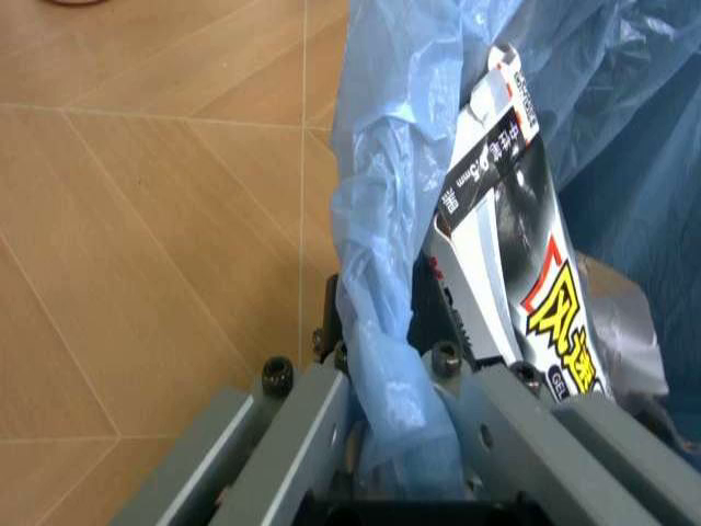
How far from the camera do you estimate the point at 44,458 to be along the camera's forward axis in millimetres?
389

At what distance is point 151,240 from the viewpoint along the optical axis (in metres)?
0.511

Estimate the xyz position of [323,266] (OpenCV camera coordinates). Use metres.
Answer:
(-0.032, 0.001, 0.529)

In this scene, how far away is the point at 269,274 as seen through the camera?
1.683ft

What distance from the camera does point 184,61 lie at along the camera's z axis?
67.1 centimetres

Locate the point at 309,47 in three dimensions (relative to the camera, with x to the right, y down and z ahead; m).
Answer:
(-0.074, -0.340, 0.737)

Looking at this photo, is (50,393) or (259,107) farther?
(259,107)

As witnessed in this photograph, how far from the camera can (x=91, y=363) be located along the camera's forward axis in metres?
0.434

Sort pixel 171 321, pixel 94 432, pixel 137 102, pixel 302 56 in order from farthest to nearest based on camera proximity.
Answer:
pixel 302 56 → pixel 137 102 → pixel 171 321 → pixel 94 432

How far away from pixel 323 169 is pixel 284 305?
0.202 meters

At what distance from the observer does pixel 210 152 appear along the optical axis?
23.22 inches

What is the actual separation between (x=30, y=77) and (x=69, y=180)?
20.4 centimetres

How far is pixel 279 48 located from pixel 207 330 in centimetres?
47.3

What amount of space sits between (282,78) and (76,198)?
376 mm

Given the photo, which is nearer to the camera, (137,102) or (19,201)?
(19,201)

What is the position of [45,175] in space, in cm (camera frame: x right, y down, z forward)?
(-45.0, -10.2, 53.3)

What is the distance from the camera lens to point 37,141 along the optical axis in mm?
556

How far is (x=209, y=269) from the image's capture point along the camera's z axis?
505 mm

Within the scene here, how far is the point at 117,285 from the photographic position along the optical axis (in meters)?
0.478

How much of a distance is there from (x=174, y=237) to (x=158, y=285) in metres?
0.061

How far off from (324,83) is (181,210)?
0.332 m

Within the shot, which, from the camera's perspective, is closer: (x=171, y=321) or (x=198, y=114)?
(x=171, y=321)

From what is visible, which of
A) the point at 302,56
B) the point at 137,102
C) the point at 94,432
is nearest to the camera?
the point at 94,432
